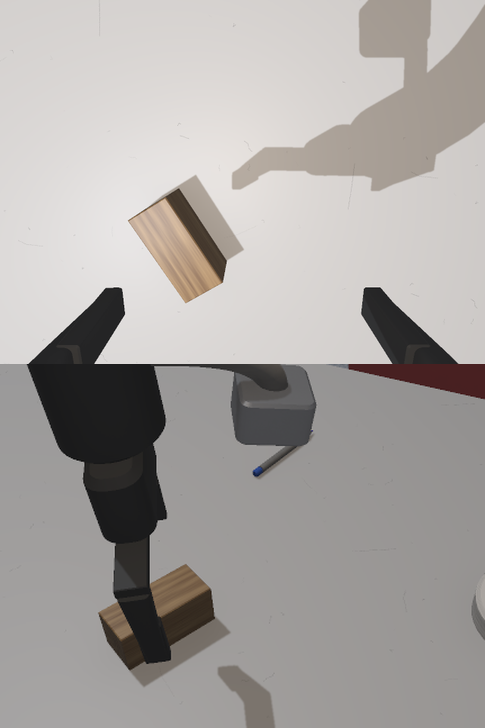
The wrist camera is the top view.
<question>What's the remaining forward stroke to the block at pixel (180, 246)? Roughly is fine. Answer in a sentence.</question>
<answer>The forward offset of the block at pixel (180, 246) from the gripper's fingertips along the tool axis is 7 cm.</answer>
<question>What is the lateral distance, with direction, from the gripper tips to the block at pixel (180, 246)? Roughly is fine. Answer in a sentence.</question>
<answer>Seen from the wrist camera, the block at pixel (180, 246) is offset from the fingertips by 5 cm to the left.</answer>
